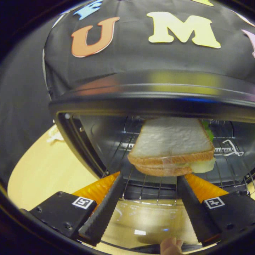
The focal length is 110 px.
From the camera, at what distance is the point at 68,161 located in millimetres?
278

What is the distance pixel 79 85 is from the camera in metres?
0.566

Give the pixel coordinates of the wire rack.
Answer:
(148,186)

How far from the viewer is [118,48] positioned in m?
0.414

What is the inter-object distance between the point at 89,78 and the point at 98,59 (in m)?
0.124

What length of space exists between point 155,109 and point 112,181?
0.112m

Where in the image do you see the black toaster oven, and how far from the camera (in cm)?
(169, 101), 5.6 cm

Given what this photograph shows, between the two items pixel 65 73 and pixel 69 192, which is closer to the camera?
pixel 69 192

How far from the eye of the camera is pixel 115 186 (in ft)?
0.364

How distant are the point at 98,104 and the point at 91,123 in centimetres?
6.3

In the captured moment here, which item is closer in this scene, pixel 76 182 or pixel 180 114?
pixel 180 114

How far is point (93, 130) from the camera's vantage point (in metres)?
0.135

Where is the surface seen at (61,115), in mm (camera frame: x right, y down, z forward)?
(-66, -13, 97)

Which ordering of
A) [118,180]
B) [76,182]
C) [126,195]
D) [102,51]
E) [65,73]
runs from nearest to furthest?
[118,180]
[126,195]
[76,182]
[102,51]
[65,73]

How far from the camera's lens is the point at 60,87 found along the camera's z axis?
2.009 feet

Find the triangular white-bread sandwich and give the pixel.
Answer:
(171,147)

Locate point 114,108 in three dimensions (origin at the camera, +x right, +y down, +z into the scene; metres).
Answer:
(-0.009, -0.013, 0.070)

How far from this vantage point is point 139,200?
6.16 inches

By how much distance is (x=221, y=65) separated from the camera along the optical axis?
0.990 ft

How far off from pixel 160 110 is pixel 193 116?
1.9 centimetres
